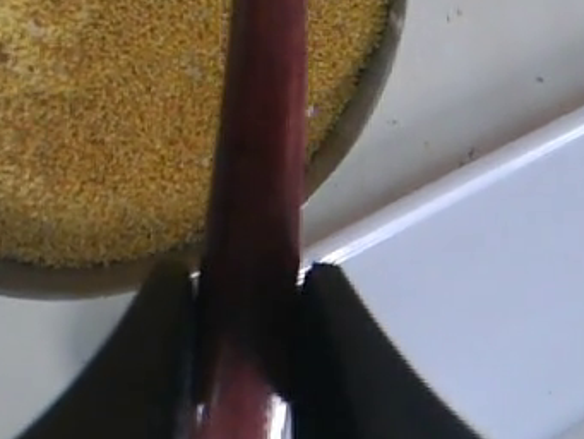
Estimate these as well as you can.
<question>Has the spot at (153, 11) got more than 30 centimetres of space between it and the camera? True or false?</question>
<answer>False</answer>
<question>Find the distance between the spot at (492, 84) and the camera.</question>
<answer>0.327 metres</answer>
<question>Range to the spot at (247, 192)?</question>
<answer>0.109 metres</answer>
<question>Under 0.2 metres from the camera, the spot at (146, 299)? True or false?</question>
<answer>True</answer>
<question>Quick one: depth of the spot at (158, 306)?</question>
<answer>0.103 metres</answer>
